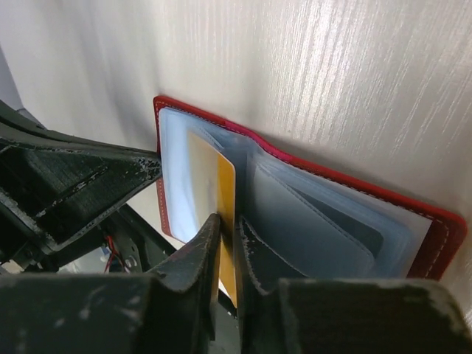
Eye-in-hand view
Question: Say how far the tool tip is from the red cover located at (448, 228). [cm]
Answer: 9.3 centimetres

